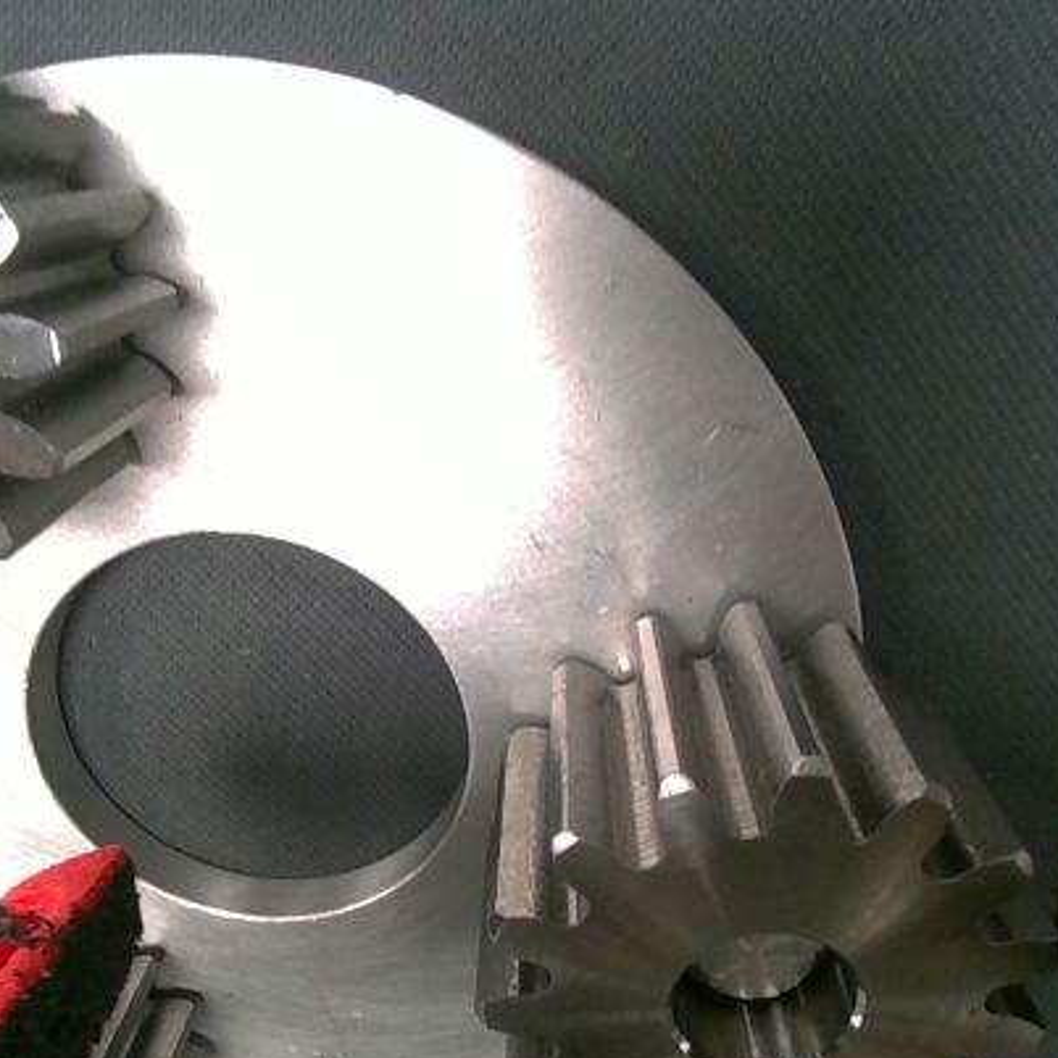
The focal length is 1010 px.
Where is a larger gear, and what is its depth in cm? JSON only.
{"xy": [767, 925], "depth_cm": 8.2}
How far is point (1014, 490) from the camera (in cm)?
10.2
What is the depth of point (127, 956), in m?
0.096
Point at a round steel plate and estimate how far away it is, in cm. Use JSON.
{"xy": [530, 343], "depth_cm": 9.2}
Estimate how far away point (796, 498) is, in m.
0.097
